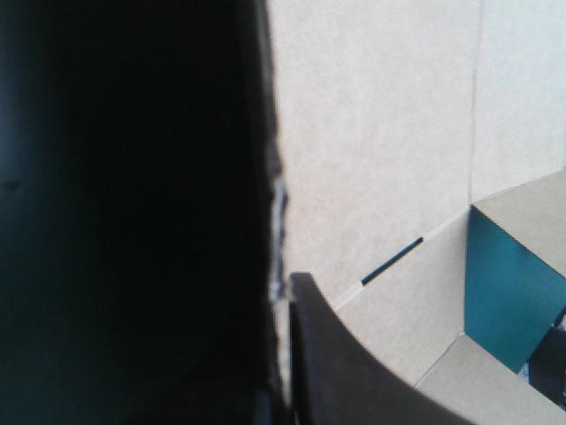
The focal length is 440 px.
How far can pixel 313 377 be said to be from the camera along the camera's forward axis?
70 millimetres

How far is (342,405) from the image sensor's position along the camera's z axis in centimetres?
6.1

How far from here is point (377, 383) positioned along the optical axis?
0.068m

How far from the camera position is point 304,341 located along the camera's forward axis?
0.270 feet

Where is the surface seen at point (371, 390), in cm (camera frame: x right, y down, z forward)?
(1.4, 3.0, 6.6)

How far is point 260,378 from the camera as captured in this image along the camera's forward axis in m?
0.071

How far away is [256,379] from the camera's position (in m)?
0.070

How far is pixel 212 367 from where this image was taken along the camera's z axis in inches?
2.92

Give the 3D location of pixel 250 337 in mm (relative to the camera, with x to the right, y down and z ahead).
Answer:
(-5, 28, 84)

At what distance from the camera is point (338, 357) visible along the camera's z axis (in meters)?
0.076

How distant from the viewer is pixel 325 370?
72 millimetres

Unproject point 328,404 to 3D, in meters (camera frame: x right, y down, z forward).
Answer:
(0.007, 0.030, 0.062)
